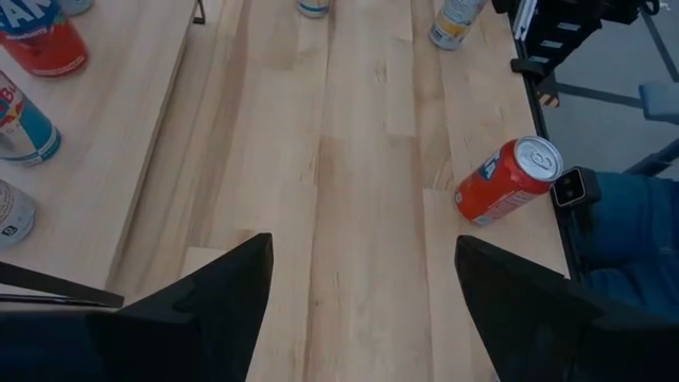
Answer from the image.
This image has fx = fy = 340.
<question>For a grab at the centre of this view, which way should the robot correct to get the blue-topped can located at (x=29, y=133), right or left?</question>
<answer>left</answer>
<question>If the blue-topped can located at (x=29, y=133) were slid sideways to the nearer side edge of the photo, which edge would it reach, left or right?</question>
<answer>left</answer>
